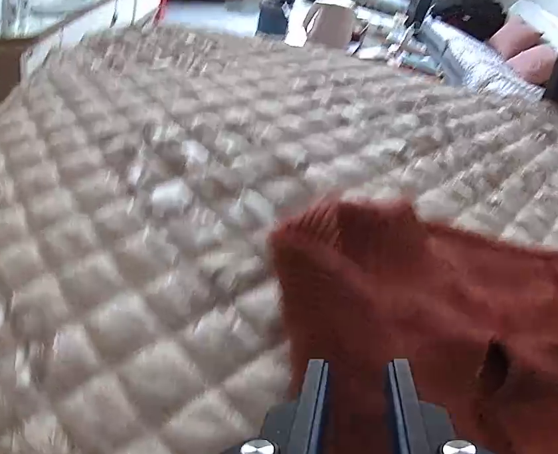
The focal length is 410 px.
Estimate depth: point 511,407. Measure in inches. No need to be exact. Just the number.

5

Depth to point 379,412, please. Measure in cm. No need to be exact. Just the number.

12

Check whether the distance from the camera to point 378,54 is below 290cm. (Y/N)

Y

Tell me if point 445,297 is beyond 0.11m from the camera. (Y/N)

Y

